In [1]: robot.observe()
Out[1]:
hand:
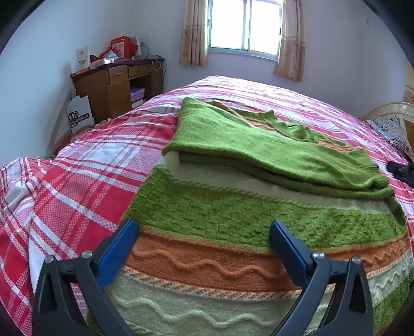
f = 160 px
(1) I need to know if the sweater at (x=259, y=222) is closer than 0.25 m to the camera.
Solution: yes
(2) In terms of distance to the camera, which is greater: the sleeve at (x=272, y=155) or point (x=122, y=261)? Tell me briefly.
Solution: The sleeve at (x=272, y=155) is the more distant one.
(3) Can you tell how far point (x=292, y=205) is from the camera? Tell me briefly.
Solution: Maybe 0.128 m.
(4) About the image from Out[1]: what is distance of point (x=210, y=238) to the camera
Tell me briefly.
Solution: Around 0.104 m.
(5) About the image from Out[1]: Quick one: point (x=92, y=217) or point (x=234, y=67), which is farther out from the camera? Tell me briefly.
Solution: Point (x=234, y=67) is the more distant one.
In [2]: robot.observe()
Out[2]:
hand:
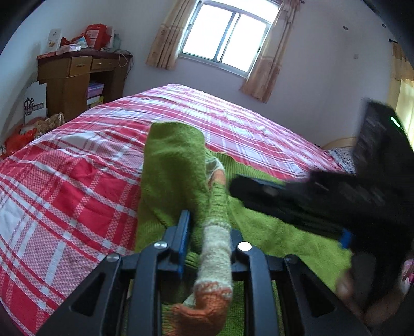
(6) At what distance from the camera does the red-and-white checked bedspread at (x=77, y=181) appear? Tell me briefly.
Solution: Close to 0.133 m.
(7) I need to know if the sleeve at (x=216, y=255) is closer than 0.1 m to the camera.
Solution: yes
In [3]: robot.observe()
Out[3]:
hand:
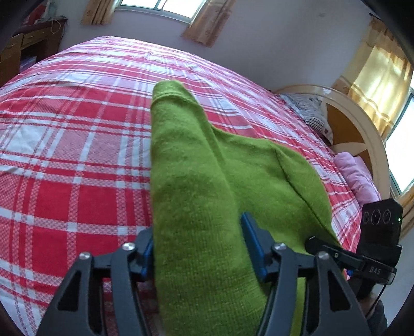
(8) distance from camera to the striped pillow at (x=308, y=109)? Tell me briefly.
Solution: Approximately 1.063 m.
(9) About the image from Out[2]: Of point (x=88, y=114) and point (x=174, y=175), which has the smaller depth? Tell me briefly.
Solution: Point (x=174, y=175), it seems.
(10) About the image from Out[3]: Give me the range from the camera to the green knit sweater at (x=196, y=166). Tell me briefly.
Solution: About 0.100 m from the camera.
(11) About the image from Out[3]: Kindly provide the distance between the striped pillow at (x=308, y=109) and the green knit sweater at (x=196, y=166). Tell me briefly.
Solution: The distance is about 1.459 m.
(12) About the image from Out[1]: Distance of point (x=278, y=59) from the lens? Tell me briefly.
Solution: 1.417 m.
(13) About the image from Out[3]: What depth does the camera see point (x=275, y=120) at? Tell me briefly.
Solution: About 0.495 m.
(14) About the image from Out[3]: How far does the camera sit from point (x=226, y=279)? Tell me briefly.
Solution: Depth: 0.065 m.
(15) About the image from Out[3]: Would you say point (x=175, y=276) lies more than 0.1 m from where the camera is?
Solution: no
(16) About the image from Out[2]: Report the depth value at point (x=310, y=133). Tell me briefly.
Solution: It's about 1.941 m away.
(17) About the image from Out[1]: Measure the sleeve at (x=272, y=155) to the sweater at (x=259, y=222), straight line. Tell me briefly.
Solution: About 0.090 m apart.
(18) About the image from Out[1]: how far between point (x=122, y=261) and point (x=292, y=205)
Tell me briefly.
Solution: Around 0.145 m.
